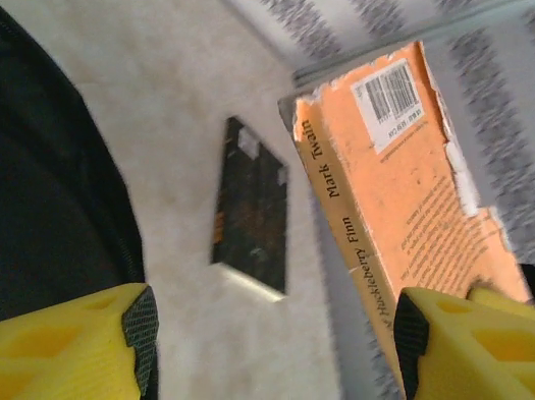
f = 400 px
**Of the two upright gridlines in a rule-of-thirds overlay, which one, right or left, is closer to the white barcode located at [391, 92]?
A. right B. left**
A

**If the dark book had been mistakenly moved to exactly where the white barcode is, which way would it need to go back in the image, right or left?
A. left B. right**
A

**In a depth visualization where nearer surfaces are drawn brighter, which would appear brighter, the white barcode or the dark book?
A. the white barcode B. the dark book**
A

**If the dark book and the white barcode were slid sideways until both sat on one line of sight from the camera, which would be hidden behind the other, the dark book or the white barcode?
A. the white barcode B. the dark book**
B

